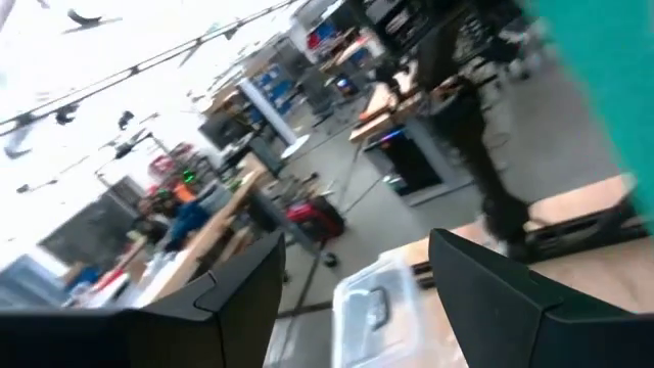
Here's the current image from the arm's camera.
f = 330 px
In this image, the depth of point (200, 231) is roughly 175.9cm.
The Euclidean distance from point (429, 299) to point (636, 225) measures 41.4cm.
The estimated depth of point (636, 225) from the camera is 57.9cm.
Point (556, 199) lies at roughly 74.4cm from the camera.
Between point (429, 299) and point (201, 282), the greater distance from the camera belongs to point (429, 299).
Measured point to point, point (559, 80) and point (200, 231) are 272.5cm apart.
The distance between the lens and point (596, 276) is 58.1cm.
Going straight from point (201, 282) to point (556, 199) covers 86.7cm.
